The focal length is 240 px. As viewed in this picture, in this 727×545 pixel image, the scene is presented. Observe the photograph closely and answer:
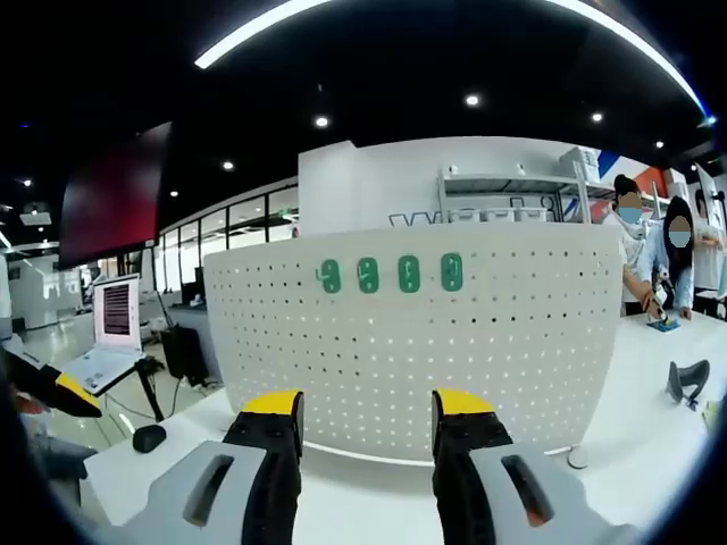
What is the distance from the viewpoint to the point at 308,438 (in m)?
0.367

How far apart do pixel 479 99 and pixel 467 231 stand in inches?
110.38

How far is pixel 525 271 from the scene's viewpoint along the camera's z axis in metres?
0.242

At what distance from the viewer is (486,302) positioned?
260 millimetres

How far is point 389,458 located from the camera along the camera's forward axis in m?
0.323

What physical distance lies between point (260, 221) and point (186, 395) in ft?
10.095

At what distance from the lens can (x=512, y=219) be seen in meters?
1.805

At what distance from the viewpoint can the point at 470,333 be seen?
0.269 meters

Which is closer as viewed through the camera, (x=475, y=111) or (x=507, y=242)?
(x=507, y=242)

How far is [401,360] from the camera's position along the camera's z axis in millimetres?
299

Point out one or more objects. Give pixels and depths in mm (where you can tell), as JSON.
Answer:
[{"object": "plate", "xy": [409, 363], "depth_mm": 296}, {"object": "green hooks", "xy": [410, 274], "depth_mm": 284}, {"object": "laptop", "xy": [108, 335]}, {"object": "mouse", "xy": [149, 437]}]

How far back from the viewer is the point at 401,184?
2.603m

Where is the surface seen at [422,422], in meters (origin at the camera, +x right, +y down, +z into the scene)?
(0.079, 0.206, 0.299)

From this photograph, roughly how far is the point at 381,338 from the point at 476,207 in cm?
257.3

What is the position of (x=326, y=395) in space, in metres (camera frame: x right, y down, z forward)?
(-0.064, 0.178, 0.340)

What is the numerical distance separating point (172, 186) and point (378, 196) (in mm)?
3942

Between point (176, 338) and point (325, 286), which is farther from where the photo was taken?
point (176, 338)
